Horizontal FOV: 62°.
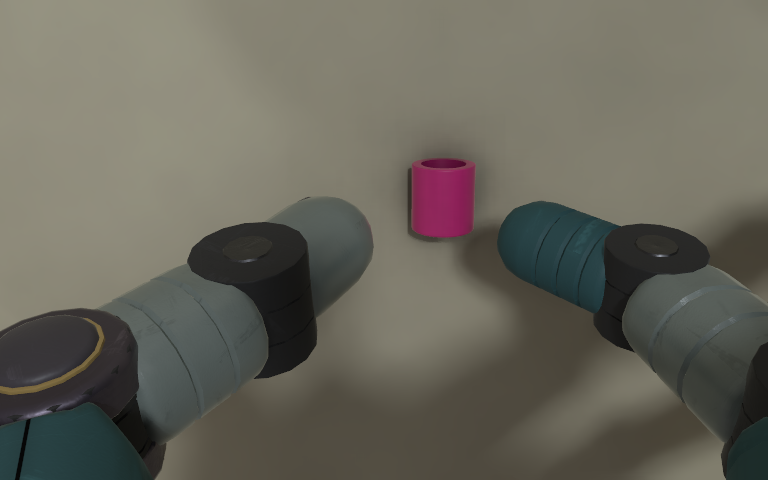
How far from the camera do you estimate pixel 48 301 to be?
29.2 cm

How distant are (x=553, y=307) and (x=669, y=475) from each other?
0.332 ft

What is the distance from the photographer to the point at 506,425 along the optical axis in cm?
29.3

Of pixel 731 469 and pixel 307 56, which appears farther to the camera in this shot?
pixel 307 56

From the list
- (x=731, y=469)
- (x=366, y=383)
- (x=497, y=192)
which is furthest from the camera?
(x=366, y=383)

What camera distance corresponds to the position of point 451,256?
27.0cm

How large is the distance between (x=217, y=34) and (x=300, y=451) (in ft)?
0.628

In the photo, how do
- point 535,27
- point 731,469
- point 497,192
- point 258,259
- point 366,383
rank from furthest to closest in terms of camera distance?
point 366,383, point 497,192, point 535,27, point 258,259, point 731,469

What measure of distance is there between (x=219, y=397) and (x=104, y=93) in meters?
0.163

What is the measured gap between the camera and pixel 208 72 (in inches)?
10.00

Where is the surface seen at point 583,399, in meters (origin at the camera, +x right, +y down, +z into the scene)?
(0.089, 0.071, 0.286)

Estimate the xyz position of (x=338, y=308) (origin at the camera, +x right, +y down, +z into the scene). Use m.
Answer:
(-0.020, 0.030, 0.282)

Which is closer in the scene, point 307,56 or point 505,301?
point 307,56

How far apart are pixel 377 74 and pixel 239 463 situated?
196mm

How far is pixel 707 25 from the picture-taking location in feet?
0.768

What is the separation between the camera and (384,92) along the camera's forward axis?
0.823 feet

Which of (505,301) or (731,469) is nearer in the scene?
(731,469)

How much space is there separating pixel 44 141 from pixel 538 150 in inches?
8.01

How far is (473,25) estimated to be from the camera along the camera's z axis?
241 mm

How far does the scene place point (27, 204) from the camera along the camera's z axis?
0.912ft

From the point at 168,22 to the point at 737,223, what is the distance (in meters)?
0.238

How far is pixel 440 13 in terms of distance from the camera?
0.240 metres

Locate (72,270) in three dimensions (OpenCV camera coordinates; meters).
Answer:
(-0.139, 0.014, 0.286)
